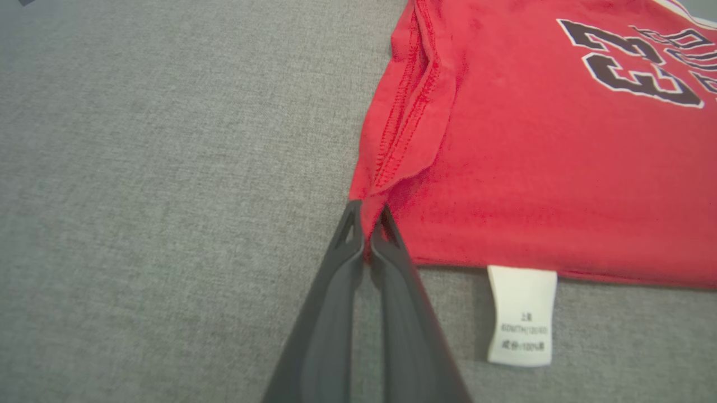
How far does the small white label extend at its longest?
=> 3.5 centimetres
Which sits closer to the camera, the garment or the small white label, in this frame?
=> the small white label
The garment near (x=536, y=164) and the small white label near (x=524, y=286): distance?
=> 6.1 centimetres
